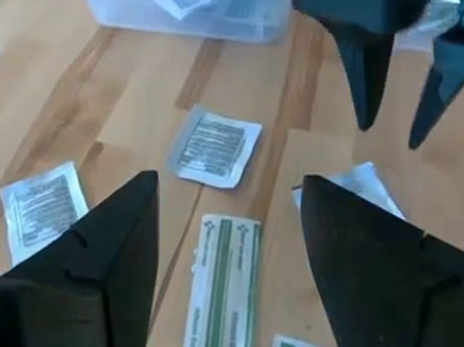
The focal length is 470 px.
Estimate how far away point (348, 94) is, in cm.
34.0
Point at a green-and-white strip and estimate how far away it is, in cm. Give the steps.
Location: (222, 303)
Endpoints: (192, 289), (254, 296)
Apparent size = sqrt((254 - 192)**2 + (296 - 289)**2) = 62 px
Real size ~ 3.3 cm
Depth = focal length * real size / apparent size = 470 * 3.3 / 62 = 25.0 cm
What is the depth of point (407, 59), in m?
0.36
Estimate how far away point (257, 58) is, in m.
0.38
